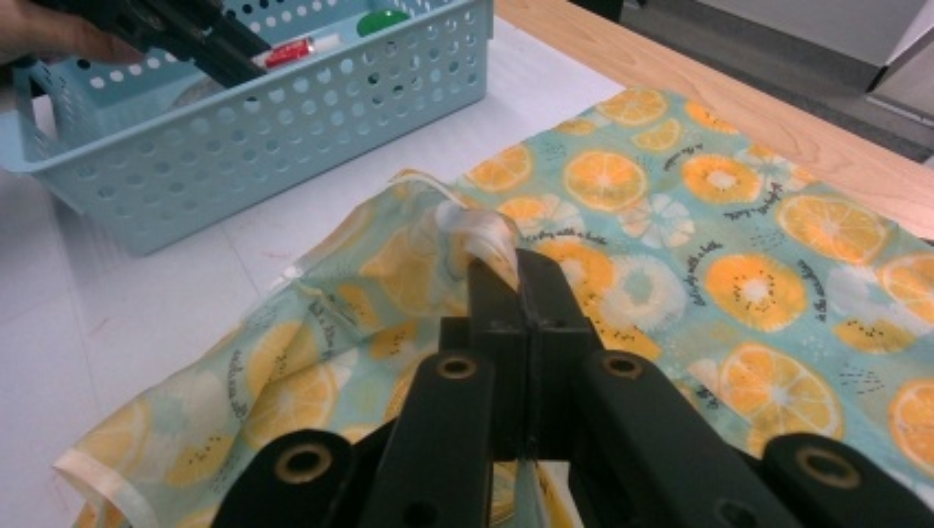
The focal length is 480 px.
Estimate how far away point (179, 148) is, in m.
0.26
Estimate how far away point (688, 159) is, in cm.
30.3
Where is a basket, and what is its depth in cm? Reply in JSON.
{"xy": [157, 168], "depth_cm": 26.0}
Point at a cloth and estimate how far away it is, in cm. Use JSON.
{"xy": [743, 278], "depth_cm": 24.9}
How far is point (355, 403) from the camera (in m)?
0.23
